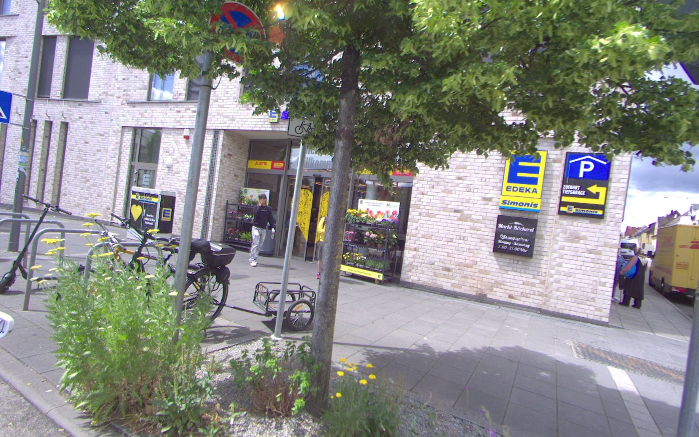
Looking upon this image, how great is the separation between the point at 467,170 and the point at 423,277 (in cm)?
262

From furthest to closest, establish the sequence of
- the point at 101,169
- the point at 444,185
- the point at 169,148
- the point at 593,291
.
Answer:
the point at 101,169 > the point at 169,148 > the point at 444,185 > the point at 593,291

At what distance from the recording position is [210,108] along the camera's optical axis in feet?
8.36

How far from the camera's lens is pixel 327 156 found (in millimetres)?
3683

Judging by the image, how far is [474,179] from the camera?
26.9 feet

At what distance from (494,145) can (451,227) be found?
6.47 m

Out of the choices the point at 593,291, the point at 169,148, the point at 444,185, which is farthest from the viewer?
the point at 169,148

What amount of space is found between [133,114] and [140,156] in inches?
58.7

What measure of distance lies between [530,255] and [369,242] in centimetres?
358

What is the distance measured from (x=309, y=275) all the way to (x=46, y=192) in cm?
1286

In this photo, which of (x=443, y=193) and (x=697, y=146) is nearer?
(x=697, y=146)

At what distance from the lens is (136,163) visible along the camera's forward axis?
13085 mm

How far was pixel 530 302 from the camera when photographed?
768cm

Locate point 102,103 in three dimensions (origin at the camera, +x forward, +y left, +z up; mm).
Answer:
(13772, 9527, 4581)

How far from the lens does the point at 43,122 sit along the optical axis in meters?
14.7

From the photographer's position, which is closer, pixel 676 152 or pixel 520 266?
pixel 676 152

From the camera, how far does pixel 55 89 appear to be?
47.8ft

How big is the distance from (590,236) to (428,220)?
329 centimetres

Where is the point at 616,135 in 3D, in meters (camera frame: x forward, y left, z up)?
(2.16, -1.60, 0.54)

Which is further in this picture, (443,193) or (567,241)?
(443,193)

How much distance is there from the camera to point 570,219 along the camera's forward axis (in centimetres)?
737

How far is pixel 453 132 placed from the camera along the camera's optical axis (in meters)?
2.32

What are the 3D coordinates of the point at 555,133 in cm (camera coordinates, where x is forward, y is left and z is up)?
(202, -115, 52)
